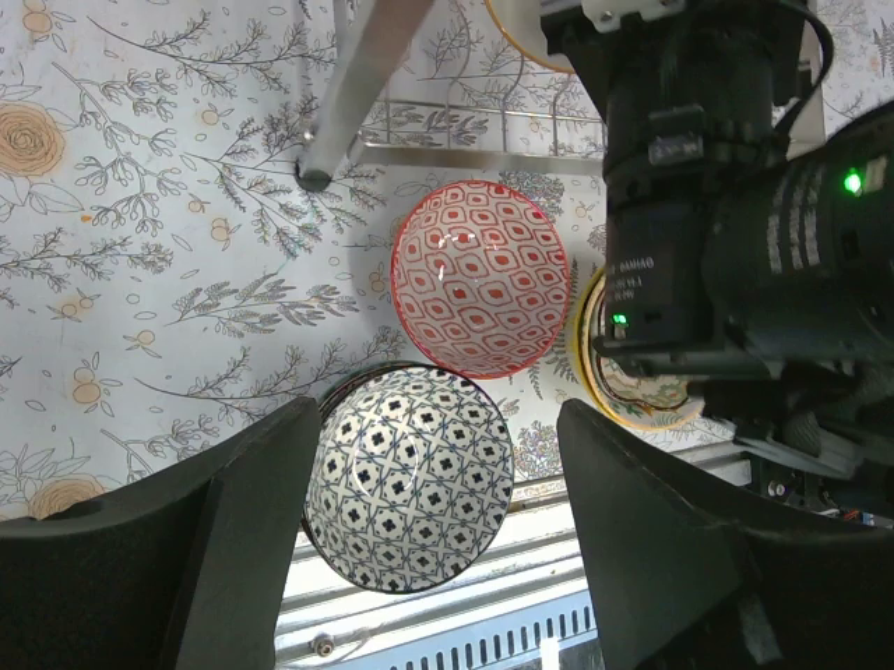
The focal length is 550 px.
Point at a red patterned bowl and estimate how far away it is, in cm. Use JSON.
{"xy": [479, 265], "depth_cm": 36.8}
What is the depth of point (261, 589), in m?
0.104
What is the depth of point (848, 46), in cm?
53.5
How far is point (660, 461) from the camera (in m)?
0.099
